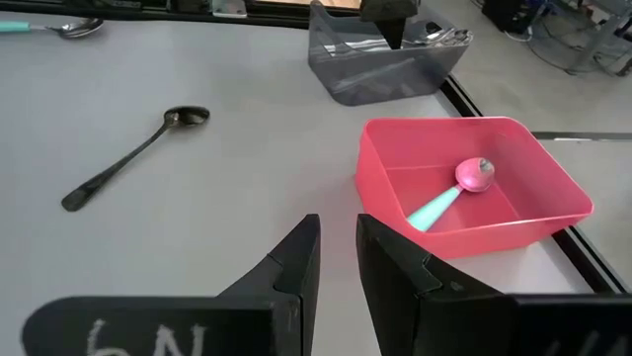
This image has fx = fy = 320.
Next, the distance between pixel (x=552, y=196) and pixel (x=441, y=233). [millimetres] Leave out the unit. 156
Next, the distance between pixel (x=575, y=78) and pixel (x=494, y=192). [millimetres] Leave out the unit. 3025
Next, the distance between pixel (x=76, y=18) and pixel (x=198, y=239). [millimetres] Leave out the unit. 405
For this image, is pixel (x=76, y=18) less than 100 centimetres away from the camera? yes
